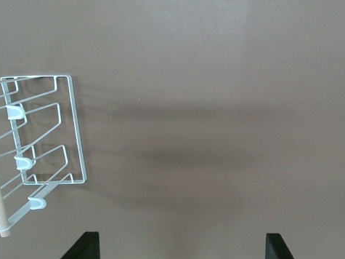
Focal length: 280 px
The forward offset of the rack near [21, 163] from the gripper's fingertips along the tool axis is 266 millimeters.
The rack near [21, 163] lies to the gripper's left.
